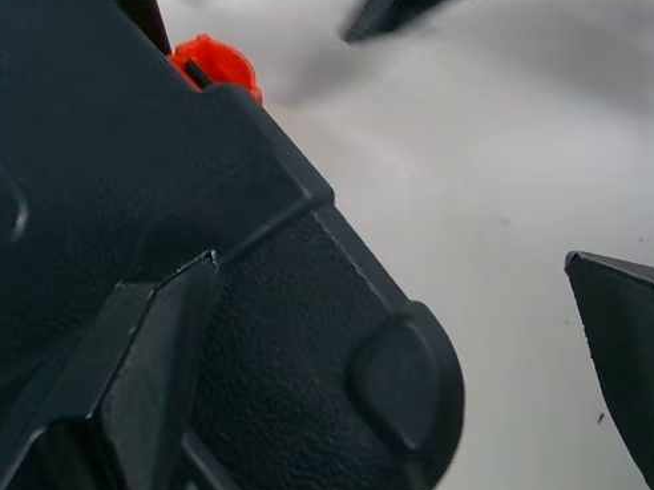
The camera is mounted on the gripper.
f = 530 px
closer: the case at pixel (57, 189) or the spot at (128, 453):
the spot at (128, 453)
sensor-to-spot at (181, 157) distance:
11.1 centimetres
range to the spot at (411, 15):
17.1 centimetres
